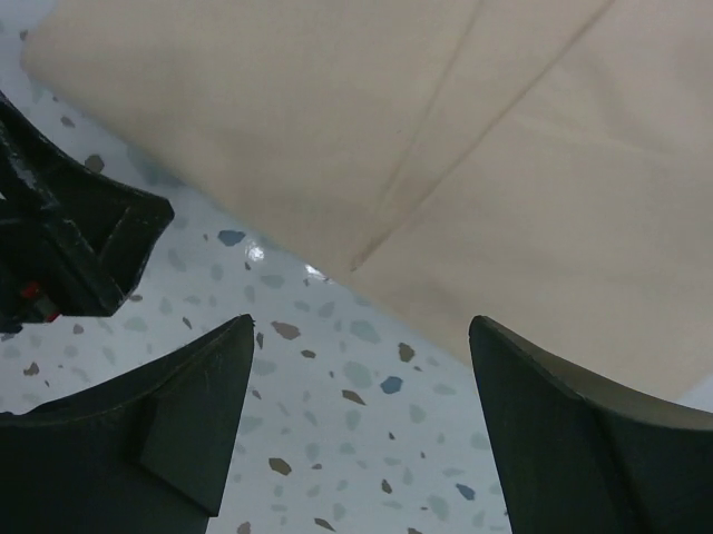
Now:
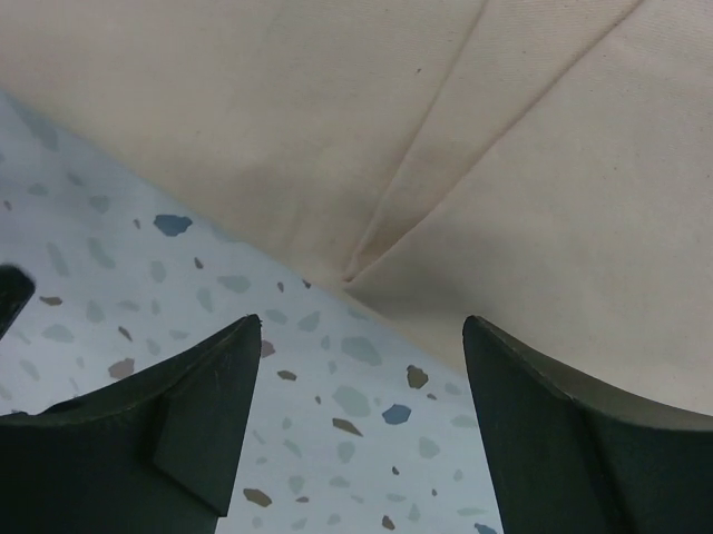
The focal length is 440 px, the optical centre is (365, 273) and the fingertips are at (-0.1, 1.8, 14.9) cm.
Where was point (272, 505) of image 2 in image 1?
[291, 473]
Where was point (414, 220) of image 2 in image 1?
[398, 226]
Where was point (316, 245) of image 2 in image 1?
[331, 249]
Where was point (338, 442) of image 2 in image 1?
[346, 411]
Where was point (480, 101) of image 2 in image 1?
[437, 149]
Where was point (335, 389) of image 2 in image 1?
[345, 365]
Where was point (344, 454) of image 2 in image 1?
[351, 422]
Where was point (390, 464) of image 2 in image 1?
[387, 430]
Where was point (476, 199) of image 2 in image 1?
[438, 211]
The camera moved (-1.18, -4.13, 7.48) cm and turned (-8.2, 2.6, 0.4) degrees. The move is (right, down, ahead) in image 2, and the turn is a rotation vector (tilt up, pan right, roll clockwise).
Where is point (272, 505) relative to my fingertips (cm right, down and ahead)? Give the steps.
Match in image 1: (291, 473)
Lens distortion: small
With the camera's turn undone = (291, 473) rotated by (8.2, -2.6, -0.4) degrees = (276, 403)
Shift in y = 403 - 505 = -102 px
Pixels from centre = 403 - 273 = 130 px
Depth = (focal length * move down - pixels from centre * move ahead) / shift = (440 * (-4.13) - 130 * 7.48) / (-102) = (-1817.2 - 972.4) / (-102) = -2789.6 / (-102) = 27.3 cm
Right of the camera ~ -5.9 cm
Down from the camera ~ 14.5 cm
From the fingertips = (right, down, depth) - fingertips = (-5.9, 14.5, 27.3) - (-0.1, 1.8, 14.9) = (-5.8, 12.7, 12.4) cm
Between the fingers? no
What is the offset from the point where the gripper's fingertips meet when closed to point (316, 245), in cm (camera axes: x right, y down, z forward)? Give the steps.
Match in image 1: (331, 249)
Lens distortion: small
With the camera's turn undone = (331, 249) rotated by (8.2, -2.6, -0.4) degrees = (310, 185)
Shift in y = 185 - 245 = -60 px
Pixels from centre = 185 - 273 = -88 px
Depth = (focal length * move down - pixels from centre * move ahead) / shift = (440 * (-4.13) - (-88) * 7.48) / (-60) = (-1817.2 - (-658.24)) / (-60) = -1158.96 / (-60) = 19.3 cm
Right of the camera = (x - centre x) * depth / focal length = (316 - 365) * 19.3 / 440 = -2.1 cm
Down from the camera = (y - centre y) * depth / focal length = (245 - 273) * 19.3 / 440 = -1.2 cm
From the fingertips = (right, down, depth) - fingertips = (-2.1, -1.2, 19.3) - (-0.1, 1.8, 14.9) = (-2.0, -3.0, 4.4) cm
Between the fingers? no
